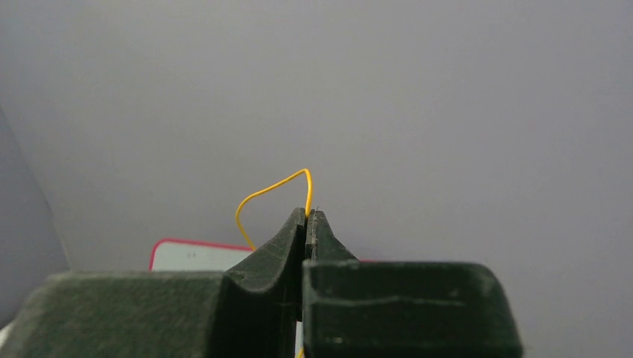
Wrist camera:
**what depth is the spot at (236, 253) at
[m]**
0.523 m

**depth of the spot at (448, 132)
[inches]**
16.5 in

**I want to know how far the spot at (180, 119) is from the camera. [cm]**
53.2 cm

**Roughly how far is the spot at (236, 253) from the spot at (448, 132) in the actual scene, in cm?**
36.8 cm

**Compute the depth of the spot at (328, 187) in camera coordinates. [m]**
0.506 m

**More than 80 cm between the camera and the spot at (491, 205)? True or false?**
false

